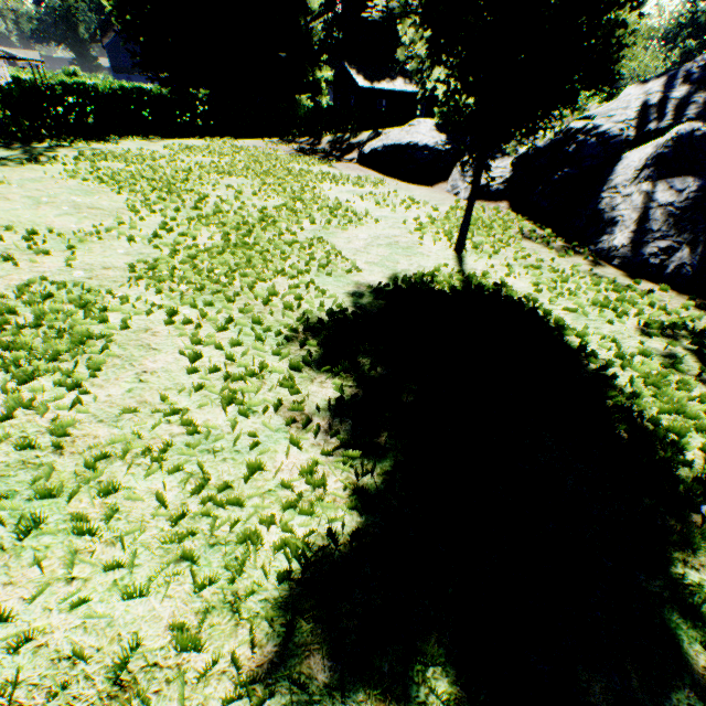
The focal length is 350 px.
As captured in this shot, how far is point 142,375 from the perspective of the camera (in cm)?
260

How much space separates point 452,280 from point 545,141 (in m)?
5.32

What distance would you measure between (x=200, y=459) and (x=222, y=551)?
58 centimetres

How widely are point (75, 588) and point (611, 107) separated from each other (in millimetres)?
10290

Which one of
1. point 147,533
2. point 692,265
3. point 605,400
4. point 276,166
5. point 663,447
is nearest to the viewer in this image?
point 147,533

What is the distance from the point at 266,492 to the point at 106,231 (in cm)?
482

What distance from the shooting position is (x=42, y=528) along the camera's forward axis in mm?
1596

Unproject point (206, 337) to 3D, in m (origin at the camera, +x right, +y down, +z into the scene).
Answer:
(-1.26, -0.14, 3.05)

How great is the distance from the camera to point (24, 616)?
132 centimetres

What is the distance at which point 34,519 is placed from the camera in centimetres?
158

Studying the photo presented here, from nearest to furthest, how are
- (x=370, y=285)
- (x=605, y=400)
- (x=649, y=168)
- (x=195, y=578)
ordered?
1. (x=195, y=578)
2. (x=605, y=400)
3. (x=370, y=285)
4. (x=649, y=168)

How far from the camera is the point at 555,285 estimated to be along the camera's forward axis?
443 cm

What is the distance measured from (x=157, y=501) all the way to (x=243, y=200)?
639 centimetres

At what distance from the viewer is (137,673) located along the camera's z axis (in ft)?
4.08

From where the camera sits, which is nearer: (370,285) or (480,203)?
(370,285)

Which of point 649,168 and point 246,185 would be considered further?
point 246,185

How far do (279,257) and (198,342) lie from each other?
200cm

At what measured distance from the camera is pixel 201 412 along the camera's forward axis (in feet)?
7.79

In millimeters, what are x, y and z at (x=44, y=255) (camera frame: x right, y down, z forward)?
(-3576, -1132, 4094)

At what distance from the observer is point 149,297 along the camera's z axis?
3557mm

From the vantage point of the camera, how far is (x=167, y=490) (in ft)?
6.13

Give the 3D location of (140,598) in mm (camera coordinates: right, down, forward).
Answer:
(-865, 1000, 1438)

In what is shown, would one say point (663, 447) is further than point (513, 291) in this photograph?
No
